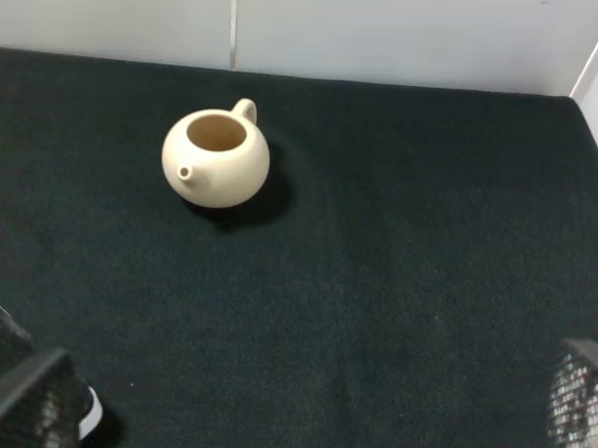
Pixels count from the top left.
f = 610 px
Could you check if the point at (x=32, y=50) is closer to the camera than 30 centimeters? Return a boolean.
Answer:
false
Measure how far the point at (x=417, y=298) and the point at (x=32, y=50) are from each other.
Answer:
about 47.3 centimeters
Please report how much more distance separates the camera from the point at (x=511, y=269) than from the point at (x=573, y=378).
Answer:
about 37.5 centimeters
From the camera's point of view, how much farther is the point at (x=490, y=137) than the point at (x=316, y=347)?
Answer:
about 17.3 centimeters
